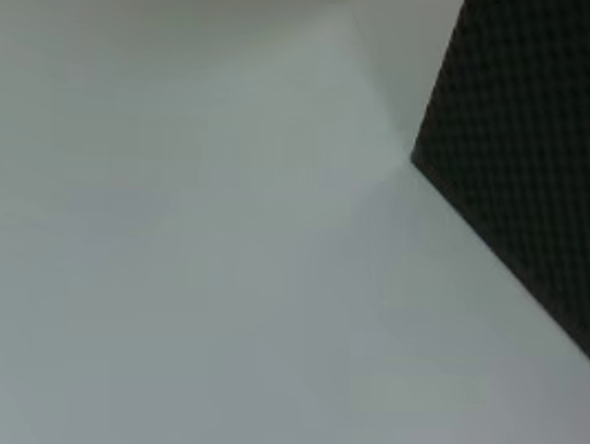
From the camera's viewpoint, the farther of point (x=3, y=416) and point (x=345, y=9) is point (x=345, y=9).
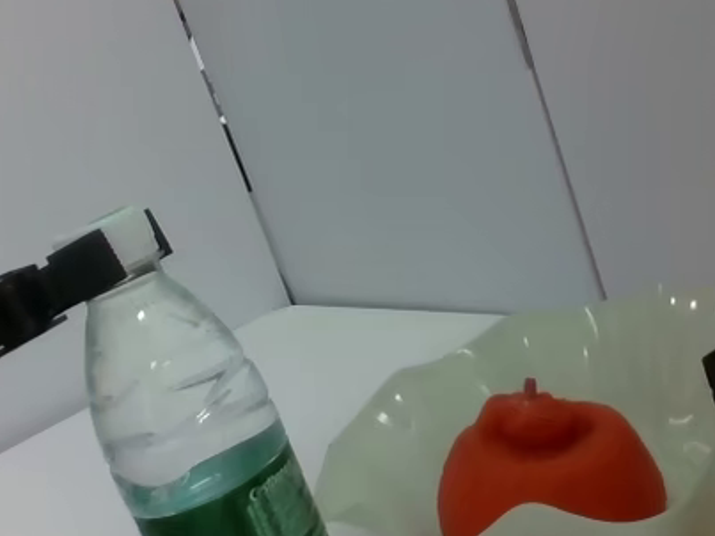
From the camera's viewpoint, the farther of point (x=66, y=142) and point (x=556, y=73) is point (x=66, y=142).
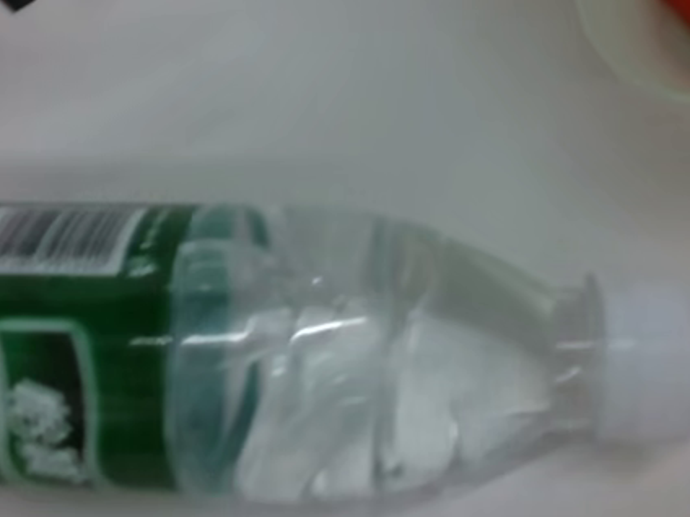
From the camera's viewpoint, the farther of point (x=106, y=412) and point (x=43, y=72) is point (x=43, y=72).
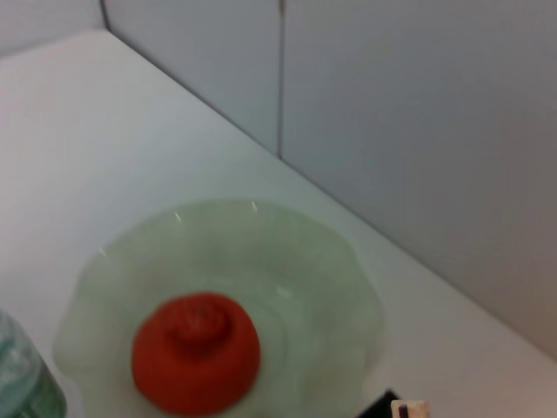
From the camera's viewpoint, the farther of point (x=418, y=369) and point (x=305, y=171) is point (x=305, y=171).
